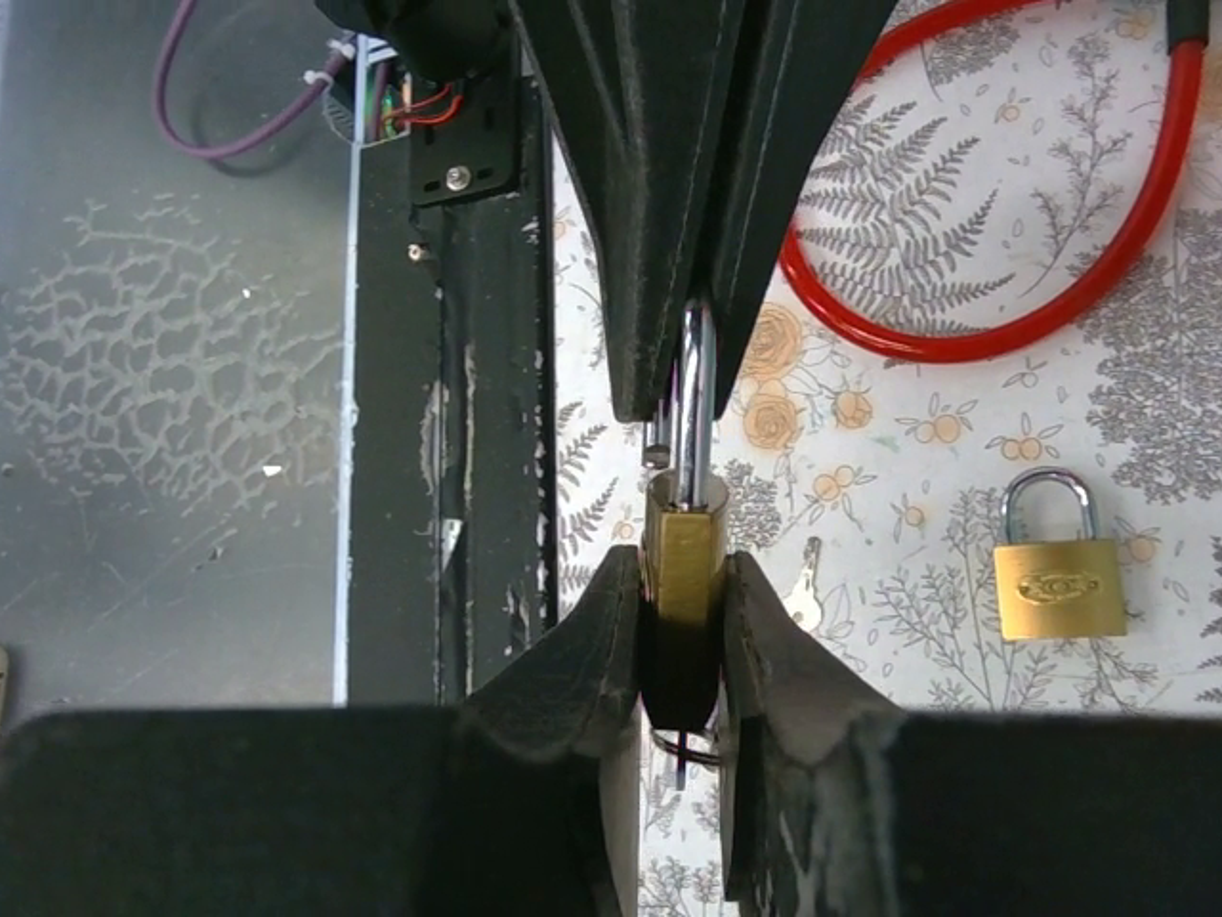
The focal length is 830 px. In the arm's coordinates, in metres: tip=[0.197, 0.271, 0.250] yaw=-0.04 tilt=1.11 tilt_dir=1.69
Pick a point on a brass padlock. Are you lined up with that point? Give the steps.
Brass padlock: pixel (1060, 600)
Going straight down, the gripper lands at: (851, 613)
Error right in the image ~ 0.087 m
Error up in the image ~ 0.003 m
Image right, in the arm's axes = (cos(yaw), sin(yaw)) = (cos(-0.04), sin(-0.04)) = (0.999, -0.040)
Image up, in the arm's axes = (-sin(yaw), cos(yaw)) = (0.040, 0.999)
Move = error right * image right + error up * image up = 0.087 * (0.999, -0.040) + 0.003 * (0.040, 0.999) = (0.087, 0.000) m
Target = tip + move = (0.197, 0.271) + (0.087, 0.000) = (0.284, 0.271) m
Length of the move = sqrt(0.087**2 + 0.000**2) = 0.087 m
Lined up (within 0.02 m)? 0.087 >= 0.02, so no
